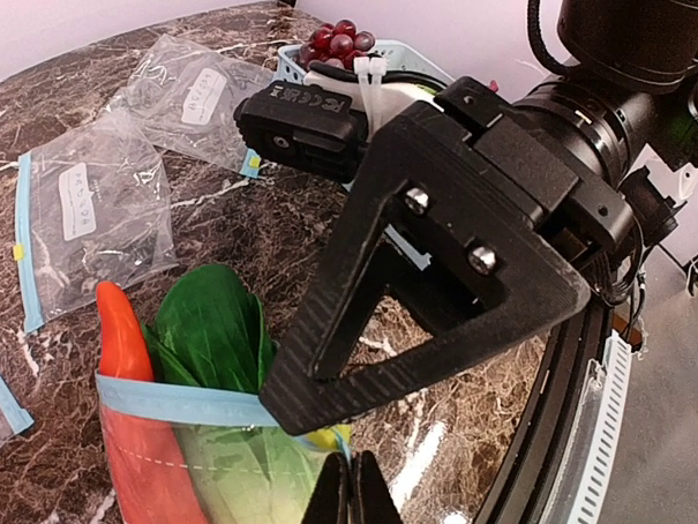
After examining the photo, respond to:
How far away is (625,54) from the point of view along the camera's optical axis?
9.7 cm

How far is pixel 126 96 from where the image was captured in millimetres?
355

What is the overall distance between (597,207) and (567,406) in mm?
315

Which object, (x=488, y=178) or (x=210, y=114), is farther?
(x=210, y=114)

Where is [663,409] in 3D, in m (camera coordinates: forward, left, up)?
(0.354, -0.386, -0.180)

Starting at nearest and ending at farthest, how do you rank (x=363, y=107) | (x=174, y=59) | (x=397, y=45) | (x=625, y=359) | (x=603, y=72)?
(x=603, y=72) → (x=363, y=107) → (x=625, y=359) → (x=174, y=59) → (x=397, y=45)

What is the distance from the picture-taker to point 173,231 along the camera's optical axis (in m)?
0.303

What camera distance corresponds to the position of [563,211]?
91 mm

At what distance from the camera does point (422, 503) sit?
0.779 feet

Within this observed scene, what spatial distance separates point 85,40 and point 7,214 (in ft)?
1.193

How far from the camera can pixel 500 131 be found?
94 mm

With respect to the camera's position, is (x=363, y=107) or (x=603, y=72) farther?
(x=363, y=107)

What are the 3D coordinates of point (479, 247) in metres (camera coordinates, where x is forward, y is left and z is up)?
(0.086, -0.029, 0.003)

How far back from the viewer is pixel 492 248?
8.5cm

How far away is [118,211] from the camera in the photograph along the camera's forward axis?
0.290m

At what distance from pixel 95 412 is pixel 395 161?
0.240m

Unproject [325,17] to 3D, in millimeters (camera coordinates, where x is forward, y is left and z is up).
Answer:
(748, 48, 529)

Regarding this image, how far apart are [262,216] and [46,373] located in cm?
22.0

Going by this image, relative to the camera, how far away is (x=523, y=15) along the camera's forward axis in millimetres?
537

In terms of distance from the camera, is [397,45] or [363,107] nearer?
[363,107]

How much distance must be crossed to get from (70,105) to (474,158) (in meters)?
0.458

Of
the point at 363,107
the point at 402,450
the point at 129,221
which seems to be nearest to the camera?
the point at 363,107

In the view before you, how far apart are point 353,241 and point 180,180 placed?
29.6 centimetres
